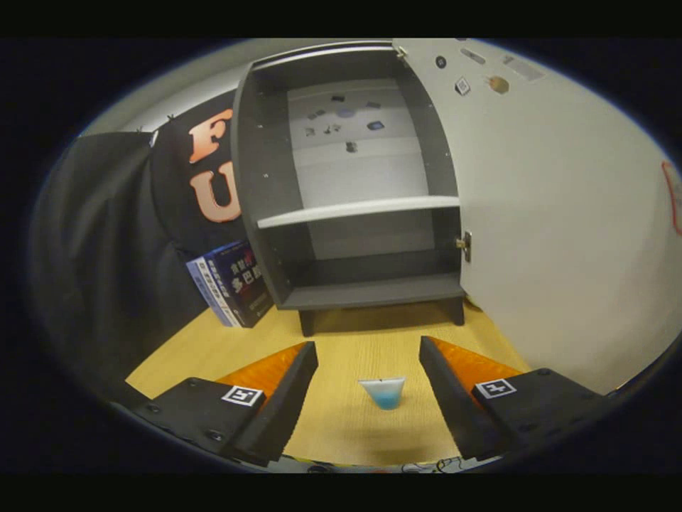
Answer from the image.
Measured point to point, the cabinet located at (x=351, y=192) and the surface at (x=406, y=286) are 14.1 in apart.
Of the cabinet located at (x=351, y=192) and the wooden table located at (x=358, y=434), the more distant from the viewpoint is the cabinet.
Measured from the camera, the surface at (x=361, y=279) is 20.7 in away.
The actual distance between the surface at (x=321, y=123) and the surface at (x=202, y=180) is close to 24.8 in.
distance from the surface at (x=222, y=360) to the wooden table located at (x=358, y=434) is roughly 15.1 in
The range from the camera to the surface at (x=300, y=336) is 19.6 in.
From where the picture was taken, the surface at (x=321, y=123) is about 23.5 in away.
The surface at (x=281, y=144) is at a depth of 21.5 in.
